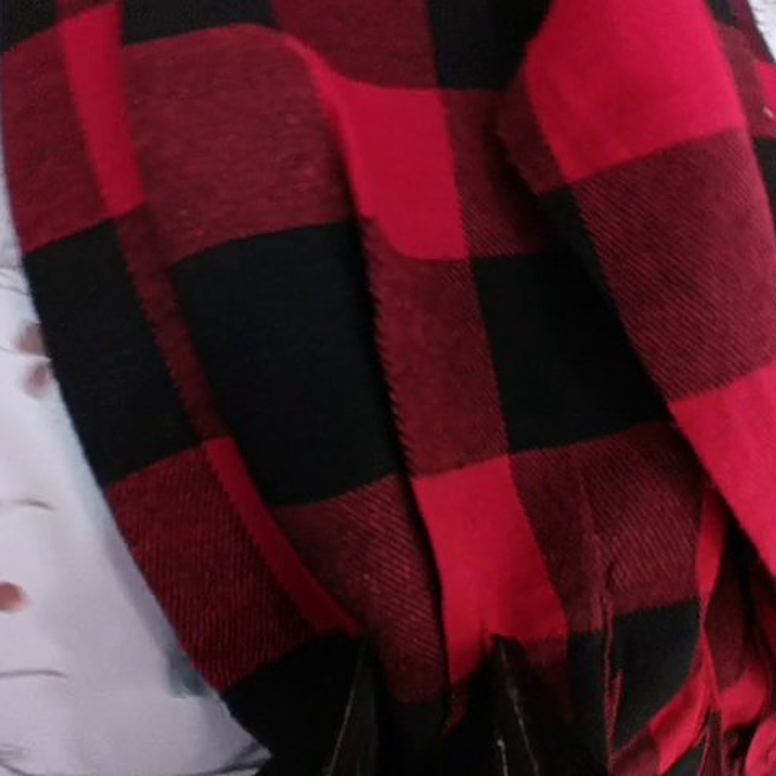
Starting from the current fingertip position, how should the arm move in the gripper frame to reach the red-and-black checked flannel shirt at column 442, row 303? 0 inches right / 2 inches up / 1 inch forward
